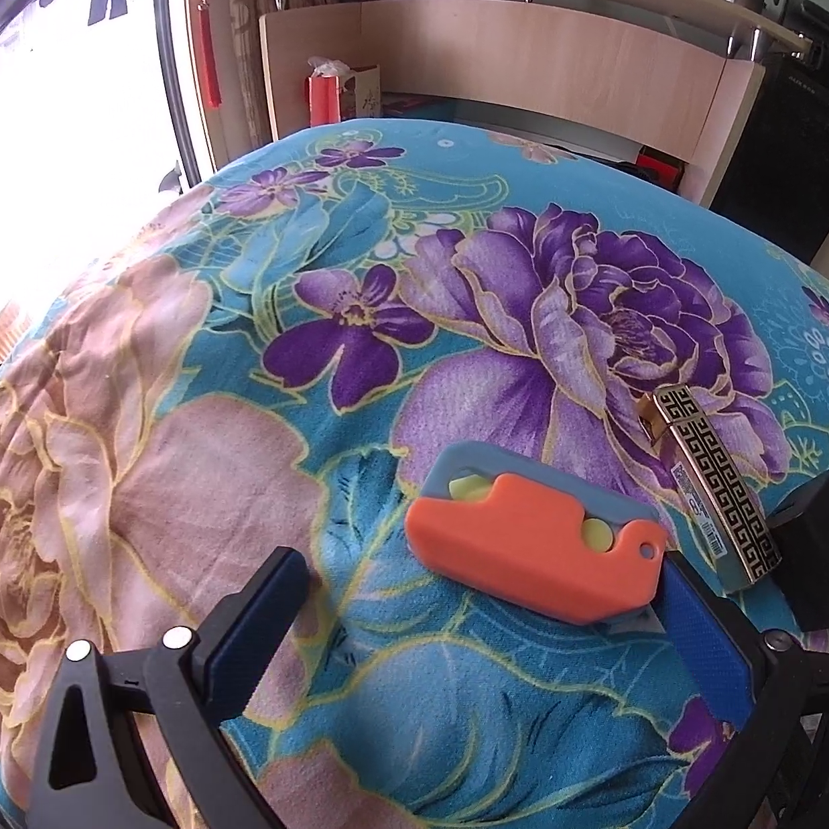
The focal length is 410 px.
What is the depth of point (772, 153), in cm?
67.2
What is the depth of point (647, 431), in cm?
14.9
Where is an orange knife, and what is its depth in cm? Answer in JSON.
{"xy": [528, 557], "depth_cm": 9.5}
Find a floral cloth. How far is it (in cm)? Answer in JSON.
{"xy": [132, 468], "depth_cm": 11.2}
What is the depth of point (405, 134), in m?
0.277
